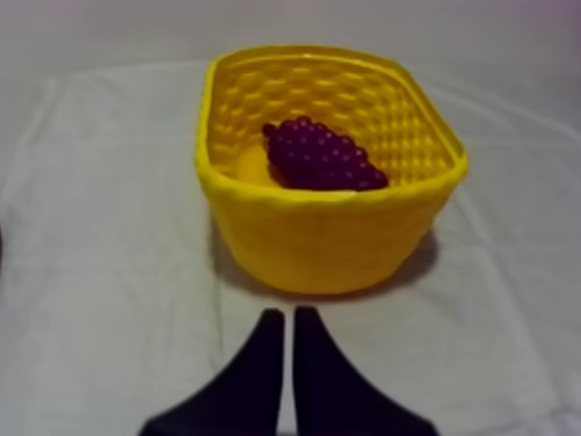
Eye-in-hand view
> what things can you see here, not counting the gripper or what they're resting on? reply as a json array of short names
["yellow basket", "bunch of purple grapes"]
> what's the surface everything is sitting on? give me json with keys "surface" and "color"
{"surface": "cloth", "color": "white"}
> The surface at (x=358, y=266) vs the surface at (x=38, y=67), which is nearer the lens?
The surface at (x=358, y=266), by the look of it.
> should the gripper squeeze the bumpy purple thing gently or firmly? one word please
gently
> Which would the camera see as farther away: the surface at (x=467, y=67) or the surface at (x=211, y=361)?
My answer is the surface at (x=467, y=67).
